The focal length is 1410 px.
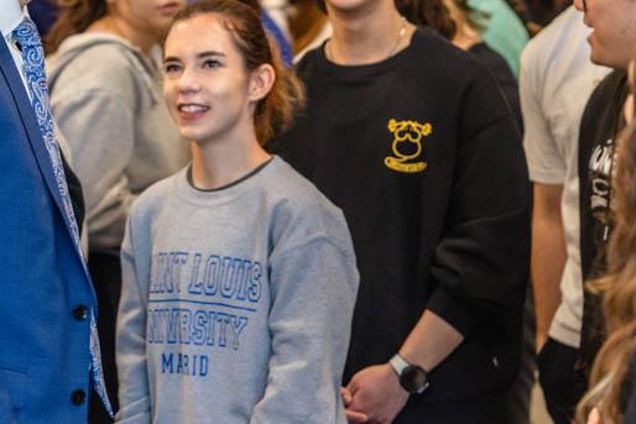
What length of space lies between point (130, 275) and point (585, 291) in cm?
81

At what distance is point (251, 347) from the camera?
2.42 meters

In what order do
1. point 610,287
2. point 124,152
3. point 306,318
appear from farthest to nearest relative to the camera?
point 124,152, point 306,318, point 610,287

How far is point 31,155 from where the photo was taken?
185 centimetres

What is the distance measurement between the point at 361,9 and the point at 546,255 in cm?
74

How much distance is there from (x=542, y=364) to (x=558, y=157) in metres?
0.53

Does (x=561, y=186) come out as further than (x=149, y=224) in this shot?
Yes

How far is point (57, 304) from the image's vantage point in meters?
1.89

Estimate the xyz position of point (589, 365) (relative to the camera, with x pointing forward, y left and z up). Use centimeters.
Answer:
(238, -45, -26)

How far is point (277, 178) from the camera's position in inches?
98.2

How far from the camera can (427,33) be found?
2758mm

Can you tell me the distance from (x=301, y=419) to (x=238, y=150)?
50 cm

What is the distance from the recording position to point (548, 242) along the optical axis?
122 inches

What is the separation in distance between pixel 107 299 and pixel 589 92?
1.12 metres

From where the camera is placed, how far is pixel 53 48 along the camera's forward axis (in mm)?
3727

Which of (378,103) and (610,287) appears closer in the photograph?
(610,287)

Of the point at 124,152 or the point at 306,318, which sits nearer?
the point at 306,318

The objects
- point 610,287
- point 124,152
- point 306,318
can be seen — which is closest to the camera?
point 610,287

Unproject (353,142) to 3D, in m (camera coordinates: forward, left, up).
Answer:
(2.68, -0.07, 0.13)

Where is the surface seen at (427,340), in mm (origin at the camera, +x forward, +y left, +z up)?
(2611, -201, -236)

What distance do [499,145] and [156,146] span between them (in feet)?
2.72

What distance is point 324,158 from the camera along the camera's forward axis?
8.87 ft

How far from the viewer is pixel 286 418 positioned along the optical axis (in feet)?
7.78
